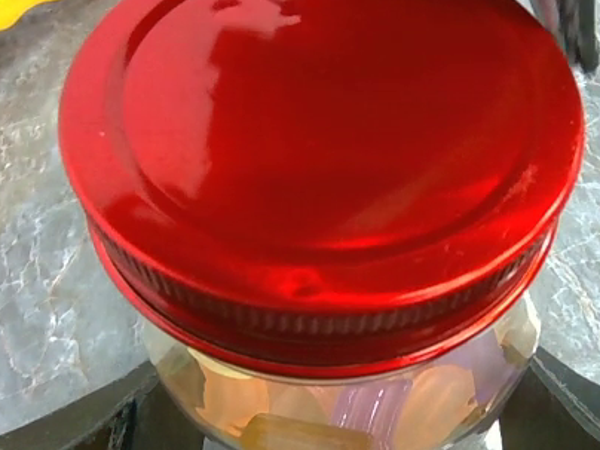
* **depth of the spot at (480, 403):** 8.4 cm
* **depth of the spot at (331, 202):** 6.2 cm
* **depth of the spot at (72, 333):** 21.4 cm
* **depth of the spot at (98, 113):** 7.2 cm
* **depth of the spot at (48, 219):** 24.4 cm
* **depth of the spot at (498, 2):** 7.7 cm
